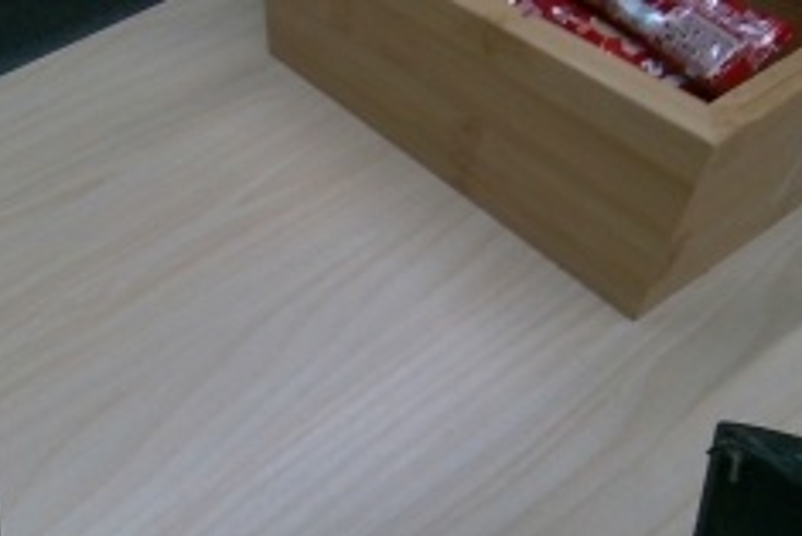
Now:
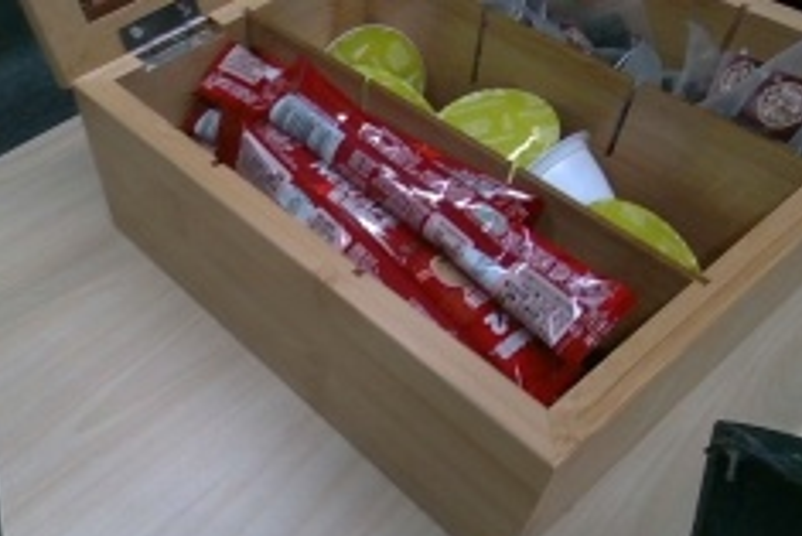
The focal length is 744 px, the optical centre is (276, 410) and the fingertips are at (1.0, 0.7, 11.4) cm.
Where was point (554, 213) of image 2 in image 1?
out of view
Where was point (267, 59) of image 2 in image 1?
out of view
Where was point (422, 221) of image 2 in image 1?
out of view
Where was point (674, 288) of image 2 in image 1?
out of view
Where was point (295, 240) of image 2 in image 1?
out of view
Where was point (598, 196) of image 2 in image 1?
out of view
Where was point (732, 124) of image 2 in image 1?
out of view
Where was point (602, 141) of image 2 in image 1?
out of view
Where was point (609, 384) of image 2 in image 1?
[769, 86]
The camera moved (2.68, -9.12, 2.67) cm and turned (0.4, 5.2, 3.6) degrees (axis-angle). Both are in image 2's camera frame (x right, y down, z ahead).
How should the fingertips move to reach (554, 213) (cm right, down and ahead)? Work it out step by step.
Same point in image 1: out of view, so can't triangulate
Depth by eye ≈ 23.9 cm
Right of the camera = (x - centre x) * depth / focal length = (554 - 276) * 23.9 / 744 = 8.9 cm
Down from the camera = (y - centre y) * depth / focal length = (213 - 410) * 23.9 / 744 = -6.3 cm
From the fingertips = (right, down, depth) - fingertips = (8.9, -6.3, 23.9) - (1.0, 0.7, 11.4) = (7.9, -7.0, 12.5) cm
Between the fingers? no
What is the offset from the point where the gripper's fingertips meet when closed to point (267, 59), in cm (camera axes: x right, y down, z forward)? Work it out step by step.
Same point in image 1: out of view, so can't triangulate
Depth by eye ≈ 30.9 cm
Right of the camera = (x - centre x) * depth / focal length = (267 - 276) * 30.9 / 744 = -0.4 cm
Down from the camera = (y - centre y) * depth / focal length = (59 - 410) * 30.9 / 744 = -14.6 cm
From the fingertips = (right, down, depth) - fingertips = (-0.4, -14.6, 30.9) - (1.0, 0.7, 11.4) = (-1.4, -15.3, 19.5) cm
Between the fingers? no
